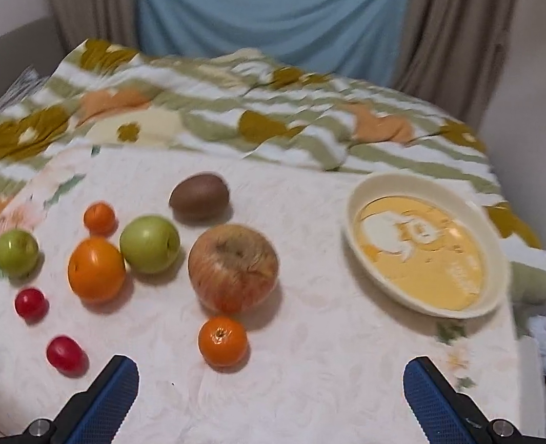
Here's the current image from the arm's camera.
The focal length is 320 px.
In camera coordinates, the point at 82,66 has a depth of 0.935 meters.
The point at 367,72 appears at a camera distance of 1.406 meters.
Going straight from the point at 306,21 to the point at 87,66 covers 0.976 meters.
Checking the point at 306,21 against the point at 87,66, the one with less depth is the point at 87,66.
